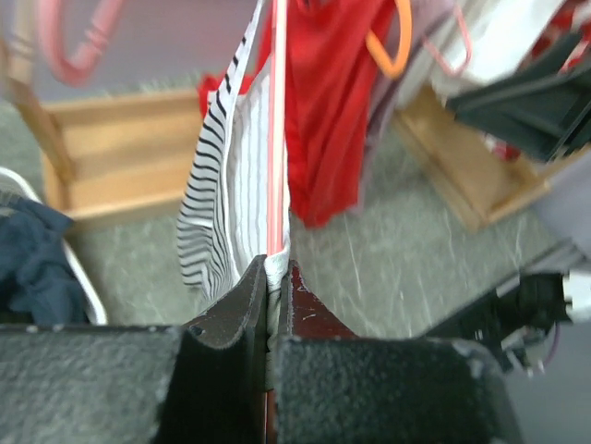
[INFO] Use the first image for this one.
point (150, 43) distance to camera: 28 inches
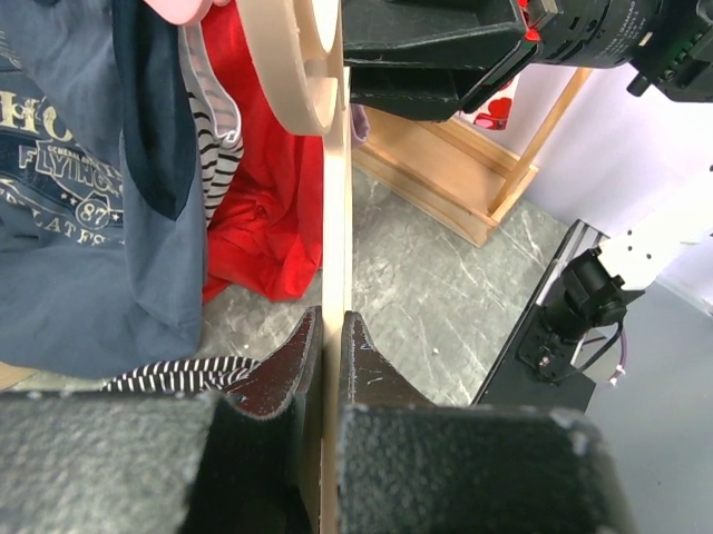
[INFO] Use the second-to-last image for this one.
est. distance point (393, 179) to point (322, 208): 10 inches
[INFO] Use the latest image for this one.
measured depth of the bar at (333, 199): 6 inches
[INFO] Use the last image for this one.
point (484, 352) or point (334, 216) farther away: point (484, 352)
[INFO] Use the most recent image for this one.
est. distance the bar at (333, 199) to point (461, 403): 18 inches
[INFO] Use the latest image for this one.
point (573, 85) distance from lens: 23 inches
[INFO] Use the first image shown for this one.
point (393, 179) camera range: 31 inches
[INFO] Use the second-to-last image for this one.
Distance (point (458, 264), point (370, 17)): 21 inches
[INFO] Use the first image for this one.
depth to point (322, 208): 24 inches
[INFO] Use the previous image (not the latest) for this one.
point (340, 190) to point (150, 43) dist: 19 inches
